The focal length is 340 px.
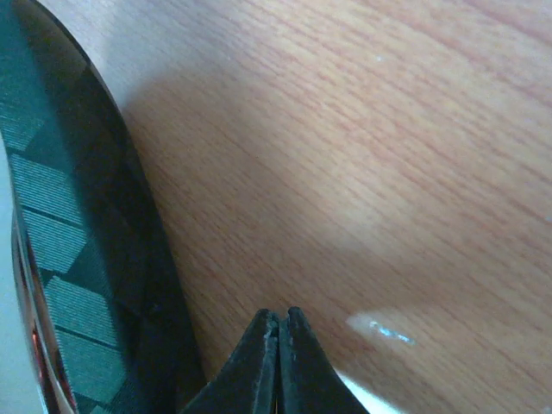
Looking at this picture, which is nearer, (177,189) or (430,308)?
(430,308)

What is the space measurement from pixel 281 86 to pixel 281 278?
5.4cm

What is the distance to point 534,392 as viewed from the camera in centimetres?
6.9

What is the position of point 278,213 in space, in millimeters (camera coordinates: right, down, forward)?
(1, 2, 97)

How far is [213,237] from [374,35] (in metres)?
0.074

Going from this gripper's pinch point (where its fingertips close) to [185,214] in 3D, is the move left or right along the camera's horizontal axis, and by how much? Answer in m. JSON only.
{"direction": "left", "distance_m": 0.032}

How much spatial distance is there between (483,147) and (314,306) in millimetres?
57

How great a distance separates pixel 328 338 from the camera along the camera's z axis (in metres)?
0.092

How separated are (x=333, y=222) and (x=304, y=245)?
1.1 cm

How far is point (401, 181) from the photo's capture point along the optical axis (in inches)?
3.09

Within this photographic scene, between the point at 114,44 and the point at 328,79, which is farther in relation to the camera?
the point at 114,44

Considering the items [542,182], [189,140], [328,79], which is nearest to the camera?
[542,182]

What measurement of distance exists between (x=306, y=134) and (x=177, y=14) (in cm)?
6.3

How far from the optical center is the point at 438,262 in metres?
0.076

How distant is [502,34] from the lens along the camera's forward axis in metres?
0.066

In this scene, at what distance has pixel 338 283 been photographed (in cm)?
8.9

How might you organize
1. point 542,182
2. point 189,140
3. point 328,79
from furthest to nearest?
point 189,140
point 328,79
point 542,182

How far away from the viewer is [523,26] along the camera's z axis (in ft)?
0.211

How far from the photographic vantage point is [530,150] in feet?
0.215

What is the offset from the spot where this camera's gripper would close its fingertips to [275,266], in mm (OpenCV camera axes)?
(-2, -15, 3)

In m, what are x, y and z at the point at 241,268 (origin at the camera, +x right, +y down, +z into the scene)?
(-0.011, 0.020, 0.106)

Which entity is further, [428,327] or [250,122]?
[250,122]

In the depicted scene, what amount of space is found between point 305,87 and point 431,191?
0.135 ft

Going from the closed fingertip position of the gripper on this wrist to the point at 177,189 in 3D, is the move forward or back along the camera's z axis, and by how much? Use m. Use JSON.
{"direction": "forward", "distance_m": 0.021}

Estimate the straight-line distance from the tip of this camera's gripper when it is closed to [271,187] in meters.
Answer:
0.038

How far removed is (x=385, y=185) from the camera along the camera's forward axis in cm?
8.0

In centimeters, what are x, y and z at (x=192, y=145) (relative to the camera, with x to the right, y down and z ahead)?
(-2.7, -2.0, 11.1)
